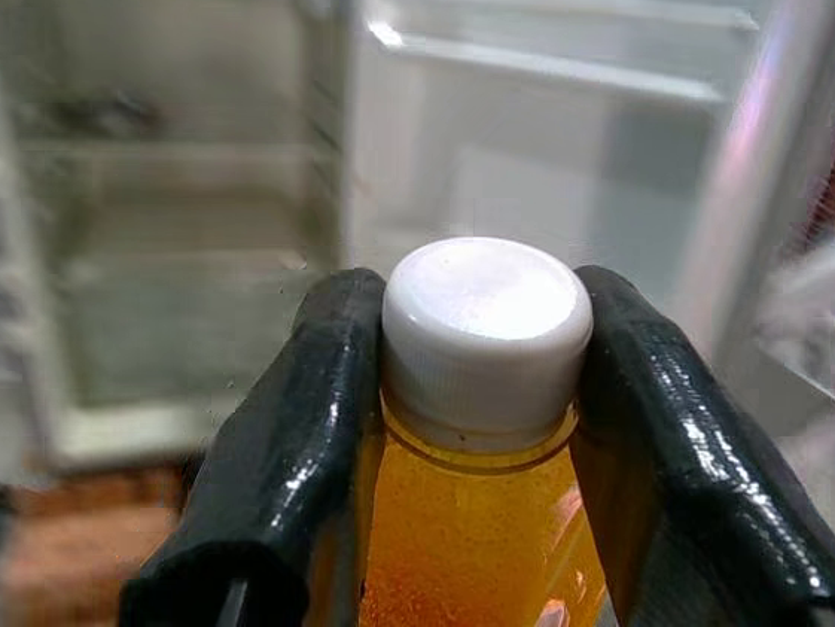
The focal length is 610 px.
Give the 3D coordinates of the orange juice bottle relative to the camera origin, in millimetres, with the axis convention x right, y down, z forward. (8, 41, 89)
